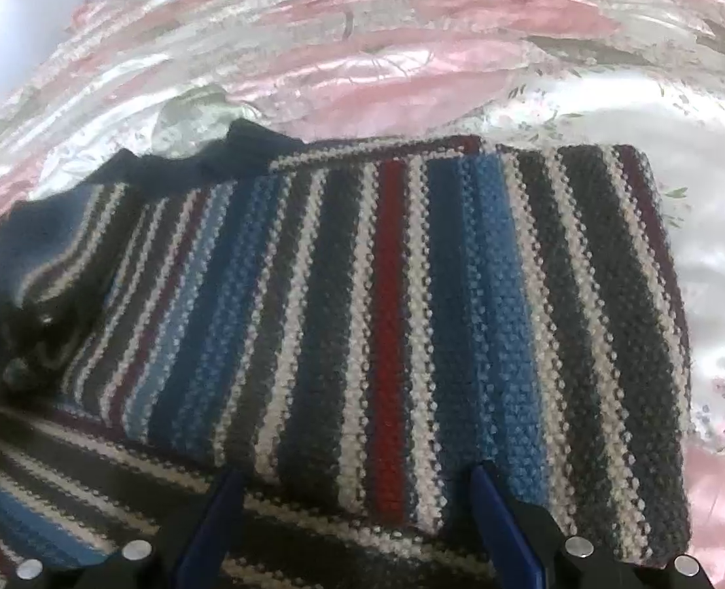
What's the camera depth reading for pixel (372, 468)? 11.6 centimetres
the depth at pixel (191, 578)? 6.1 centimetres
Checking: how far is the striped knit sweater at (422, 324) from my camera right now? 13.9 centimetres
